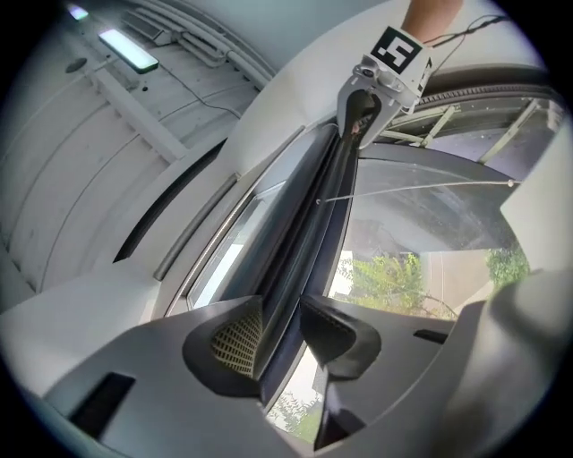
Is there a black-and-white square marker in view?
Yes, there is.
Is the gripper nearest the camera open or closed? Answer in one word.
Open
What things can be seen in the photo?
Two grippers, a long dark strip, glass, ceiling lights, pipes, green plants, part of an arm
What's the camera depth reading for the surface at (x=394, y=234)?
20.8 cm
